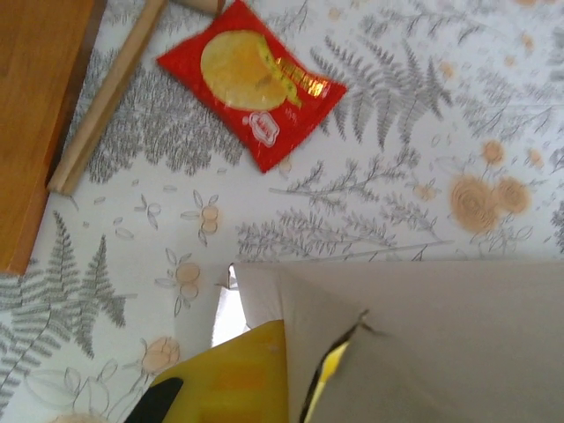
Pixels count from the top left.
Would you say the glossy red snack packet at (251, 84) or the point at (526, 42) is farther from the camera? the point at (526, 42)
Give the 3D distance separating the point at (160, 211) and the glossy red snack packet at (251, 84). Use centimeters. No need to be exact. 10 centimeters
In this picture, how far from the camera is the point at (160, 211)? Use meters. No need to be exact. 0.20 meters
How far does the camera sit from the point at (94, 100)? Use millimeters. 193 millimeters
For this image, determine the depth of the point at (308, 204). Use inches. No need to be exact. 9 inches
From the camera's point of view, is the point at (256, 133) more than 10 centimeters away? yes
